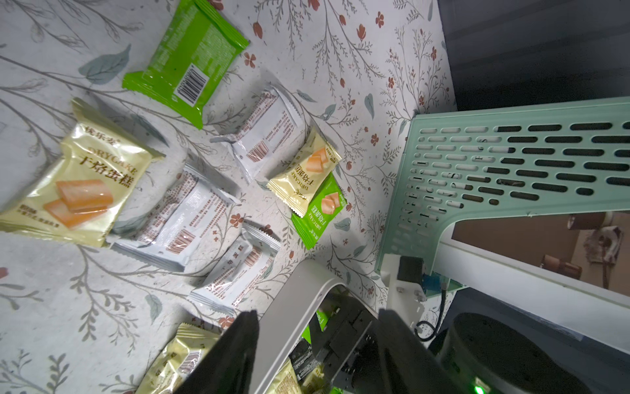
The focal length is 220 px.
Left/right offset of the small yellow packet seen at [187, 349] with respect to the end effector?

Left: 4.4 in.

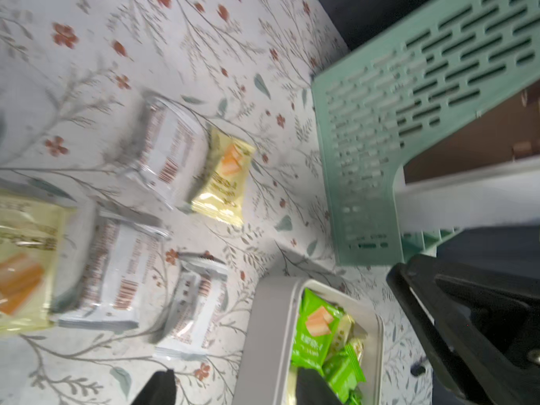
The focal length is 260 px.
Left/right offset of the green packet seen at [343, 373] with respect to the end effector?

Right: 5.0 in.

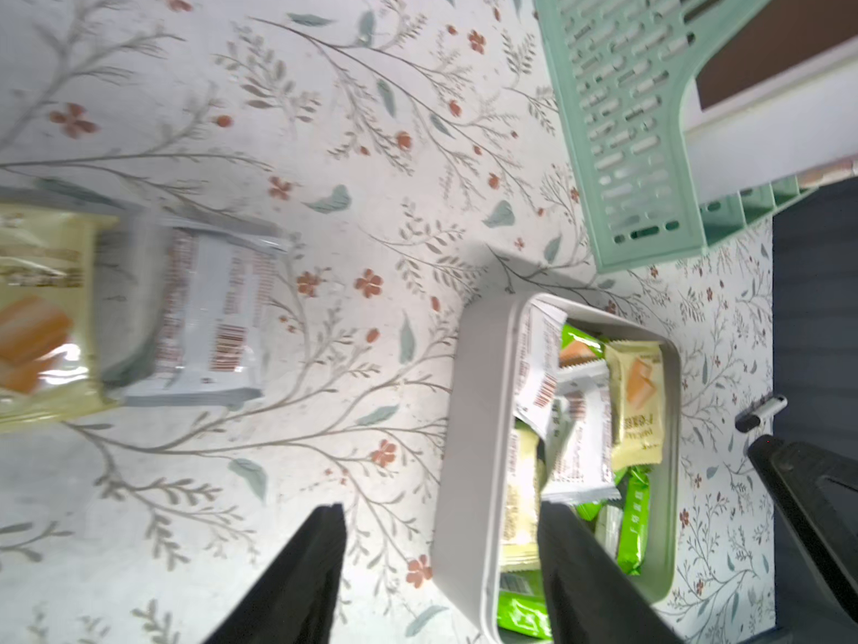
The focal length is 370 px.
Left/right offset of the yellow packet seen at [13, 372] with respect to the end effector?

Left: 5.9 in.

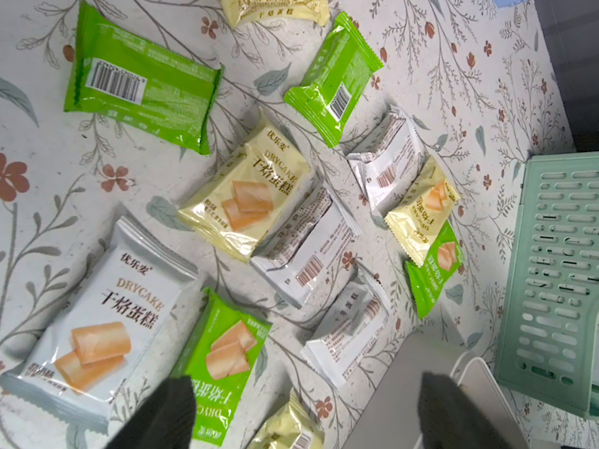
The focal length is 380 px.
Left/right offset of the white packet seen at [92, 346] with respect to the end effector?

Left: 4.0 in.

